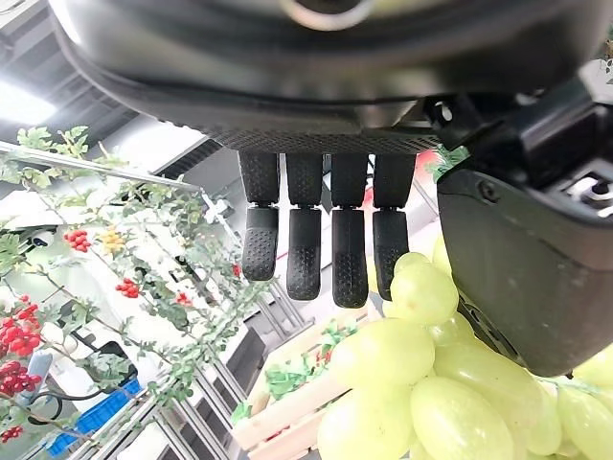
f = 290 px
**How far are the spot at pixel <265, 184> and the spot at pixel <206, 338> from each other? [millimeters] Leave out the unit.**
1459

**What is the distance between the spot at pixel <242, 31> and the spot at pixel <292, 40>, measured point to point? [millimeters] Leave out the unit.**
8

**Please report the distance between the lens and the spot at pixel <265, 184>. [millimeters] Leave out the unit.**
132

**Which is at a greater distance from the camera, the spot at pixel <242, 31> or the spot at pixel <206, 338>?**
spot at pixel <206, 338>

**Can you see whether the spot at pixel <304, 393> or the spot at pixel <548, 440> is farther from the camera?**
spot at pixel <304, 393>

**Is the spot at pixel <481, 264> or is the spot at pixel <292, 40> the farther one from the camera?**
spot at pixel <481, 264>

